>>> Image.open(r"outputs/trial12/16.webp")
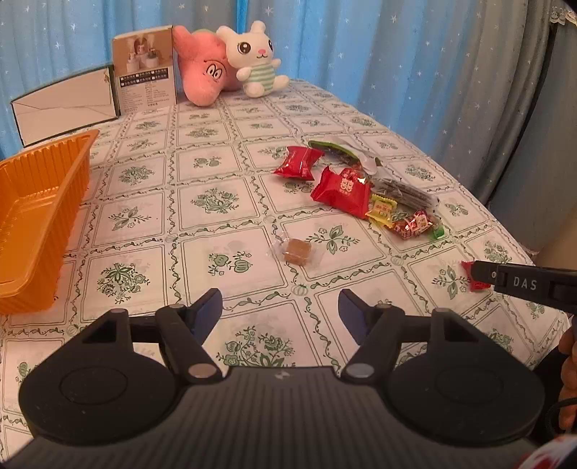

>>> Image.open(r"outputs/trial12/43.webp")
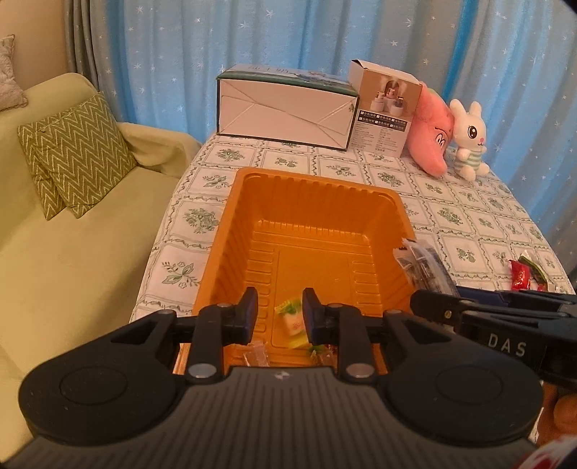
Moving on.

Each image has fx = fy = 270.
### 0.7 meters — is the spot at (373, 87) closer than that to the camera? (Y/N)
Y

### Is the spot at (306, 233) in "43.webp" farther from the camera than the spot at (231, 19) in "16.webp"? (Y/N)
N

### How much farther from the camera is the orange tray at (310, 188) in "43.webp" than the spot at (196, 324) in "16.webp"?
0.241 meters

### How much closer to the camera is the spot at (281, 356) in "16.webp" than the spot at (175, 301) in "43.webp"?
0.083 meters

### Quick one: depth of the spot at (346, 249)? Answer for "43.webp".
Approximately 0.347 meters

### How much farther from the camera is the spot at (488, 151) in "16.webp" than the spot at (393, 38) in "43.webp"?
0.299 meters

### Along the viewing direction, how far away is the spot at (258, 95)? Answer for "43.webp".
Approximately 0.473 meters

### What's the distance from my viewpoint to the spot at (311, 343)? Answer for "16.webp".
Approximately 0.186 meters

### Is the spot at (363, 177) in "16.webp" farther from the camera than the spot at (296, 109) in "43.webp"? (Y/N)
N

